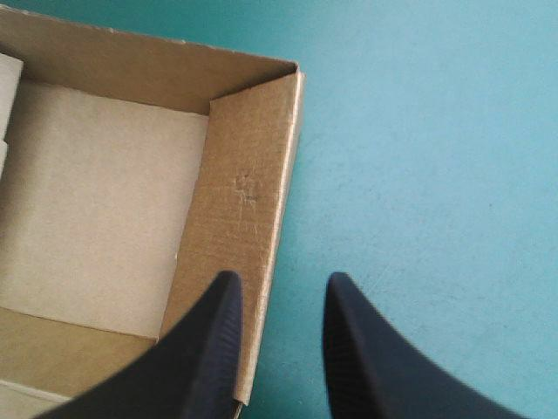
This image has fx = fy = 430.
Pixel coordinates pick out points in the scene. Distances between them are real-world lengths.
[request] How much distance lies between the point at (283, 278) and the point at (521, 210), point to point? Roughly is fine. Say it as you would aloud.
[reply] One hundred eighty-nine millimetres
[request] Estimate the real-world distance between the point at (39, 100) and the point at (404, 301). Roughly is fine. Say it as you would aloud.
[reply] Three hundred thirty-one millimetres
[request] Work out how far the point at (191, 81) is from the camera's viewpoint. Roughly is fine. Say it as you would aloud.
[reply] Two hundred eighty-seven millimetres
